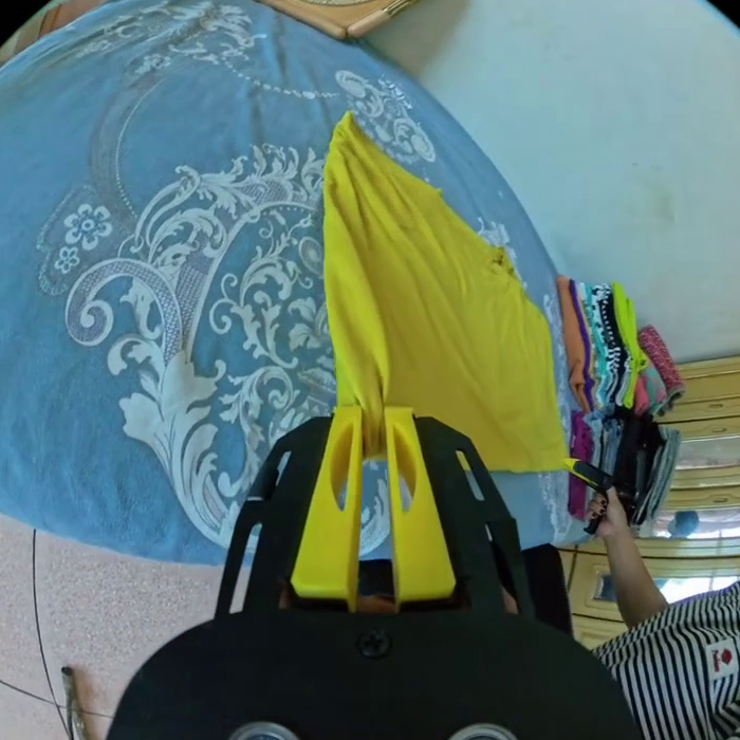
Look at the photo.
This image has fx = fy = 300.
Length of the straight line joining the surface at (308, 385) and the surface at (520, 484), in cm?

They're about 67.7 cm apart.

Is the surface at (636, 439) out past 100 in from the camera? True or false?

False.

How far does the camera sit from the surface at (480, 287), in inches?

Depth: 28.9 in.

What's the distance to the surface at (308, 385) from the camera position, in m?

The surface at (308, 385) sits about 0.376 m away.

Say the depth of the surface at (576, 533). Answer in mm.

The camera is 1217 mm from the surface at (576, 533).

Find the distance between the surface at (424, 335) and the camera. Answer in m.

Maybe 0.523 m.

